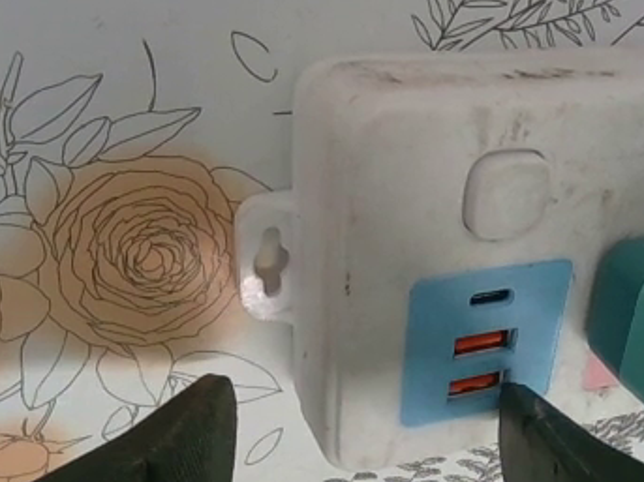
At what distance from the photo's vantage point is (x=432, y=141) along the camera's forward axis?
11.6cm

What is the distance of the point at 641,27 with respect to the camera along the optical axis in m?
0.15

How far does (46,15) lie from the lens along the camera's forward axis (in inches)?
4.81

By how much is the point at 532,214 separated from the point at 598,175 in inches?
0.54

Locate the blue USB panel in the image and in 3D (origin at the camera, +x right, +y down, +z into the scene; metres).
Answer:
[487,342], at (0.031, 0.019, 0.137)

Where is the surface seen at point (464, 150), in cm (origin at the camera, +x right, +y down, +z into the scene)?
(2.3, -1.4, 11.8)

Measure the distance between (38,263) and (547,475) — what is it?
9.7cm

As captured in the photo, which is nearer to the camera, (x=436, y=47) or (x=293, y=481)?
(x=436, y=47)

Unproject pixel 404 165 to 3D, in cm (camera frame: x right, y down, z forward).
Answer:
(1.3, -1.2, 11.6)

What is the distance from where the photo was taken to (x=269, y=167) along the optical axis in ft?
0.47

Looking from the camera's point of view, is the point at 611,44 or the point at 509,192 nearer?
the point at 509,192

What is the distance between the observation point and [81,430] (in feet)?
0.52

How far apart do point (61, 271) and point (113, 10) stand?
0.05m

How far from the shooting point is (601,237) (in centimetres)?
13.2

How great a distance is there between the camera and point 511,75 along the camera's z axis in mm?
126

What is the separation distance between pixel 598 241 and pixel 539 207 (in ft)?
0.05

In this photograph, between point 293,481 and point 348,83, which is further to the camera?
point 293,481

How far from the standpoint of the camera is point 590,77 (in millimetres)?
124
